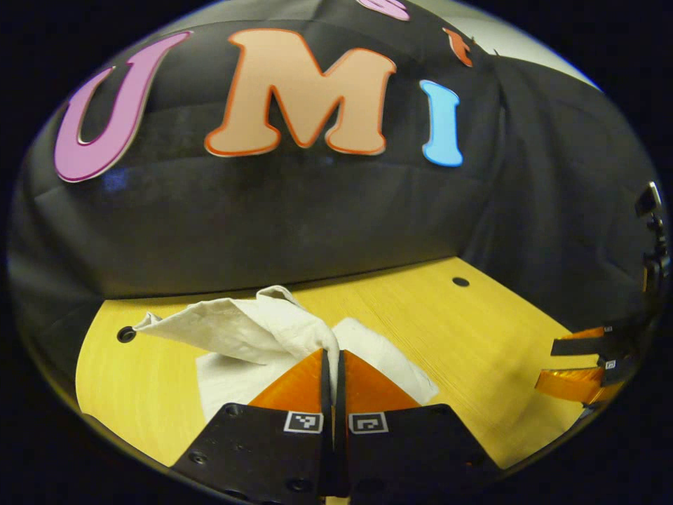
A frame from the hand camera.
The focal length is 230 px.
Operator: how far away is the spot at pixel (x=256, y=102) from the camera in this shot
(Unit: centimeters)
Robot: 25.0 cm
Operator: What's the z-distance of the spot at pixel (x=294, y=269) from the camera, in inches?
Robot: 17.9 in
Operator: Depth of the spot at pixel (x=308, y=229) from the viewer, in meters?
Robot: 0.418 m
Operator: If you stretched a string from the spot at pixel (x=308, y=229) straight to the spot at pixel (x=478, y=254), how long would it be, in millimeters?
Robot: 690 mm
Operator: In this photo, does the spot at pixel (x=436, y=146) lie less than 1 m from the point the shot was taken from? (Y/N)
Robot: Y
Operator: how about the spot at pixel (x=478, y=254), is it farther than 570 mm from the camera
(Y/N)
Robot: Y
